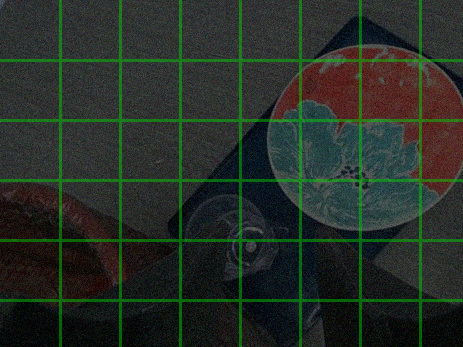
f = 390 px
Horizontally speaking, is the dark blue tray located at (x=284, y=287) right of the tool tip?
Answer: Yes
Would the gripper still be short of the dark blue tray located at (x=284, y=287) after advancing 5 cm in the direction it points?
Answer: Yes
